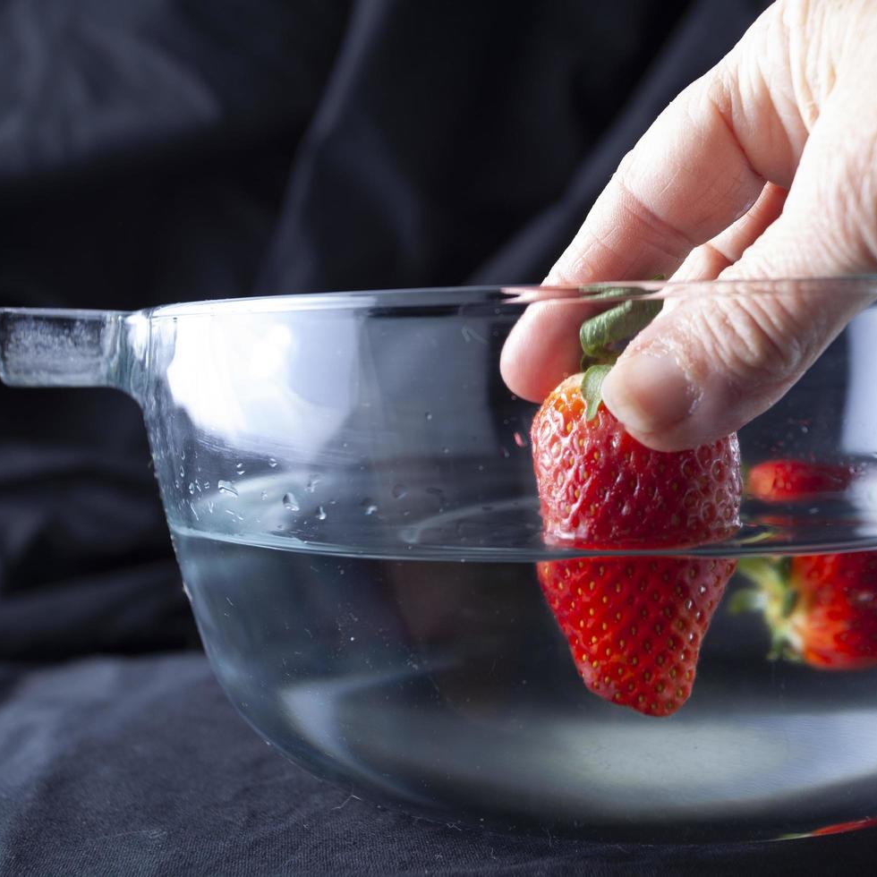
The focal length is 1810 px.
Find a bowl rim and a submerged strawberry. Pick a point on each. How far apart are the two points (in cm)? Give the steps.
Bowl rim: at (683, 289), depth ≈ 29.9 cm
Submerged strawberry: at (628, 512), depth ≈ 32.8 cm
Offset across the image ≈ 3.9 cm
Depth offset = 32.8 - 29.9 = 2.9 cm
Distance = √(offset across the image² + depth offset²) = √(3.9² + 2.9²) = 4.9 cm
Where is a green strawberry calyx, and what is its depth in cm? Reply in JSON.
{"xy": [610, 336], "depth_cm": 30.9}
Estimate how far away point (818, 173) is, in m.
0.32
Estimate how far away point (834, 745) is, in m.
0.32
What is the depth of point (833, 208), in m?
0.31
